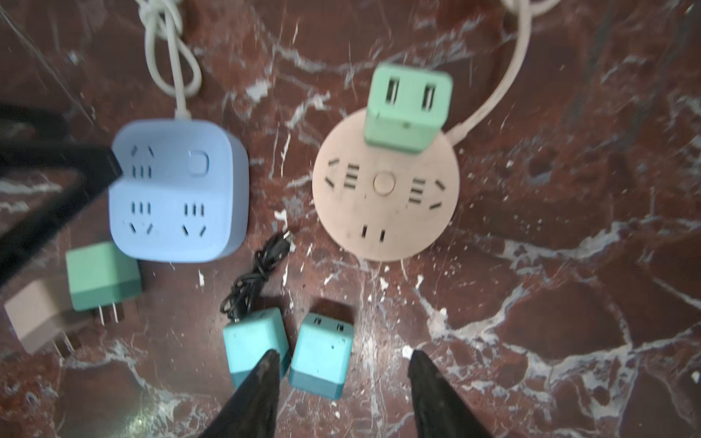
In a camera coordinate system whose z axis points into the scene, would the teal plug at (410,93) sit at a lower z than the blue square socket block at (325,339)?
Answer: Yes.
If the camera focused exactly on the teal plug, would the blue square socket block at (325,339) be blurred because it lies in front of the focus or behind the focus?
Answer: Behind the focus.
